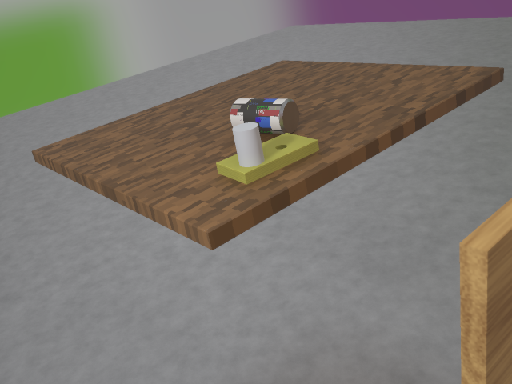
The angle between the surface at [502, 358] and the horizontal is 90°.
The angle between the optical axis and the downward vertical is 66°.
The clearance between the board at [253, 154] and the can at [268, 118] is 1.9 cm.
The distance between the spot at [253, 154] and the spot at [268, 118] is 16.8 cm.
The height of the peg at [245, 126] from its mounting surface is 5.9 cm.
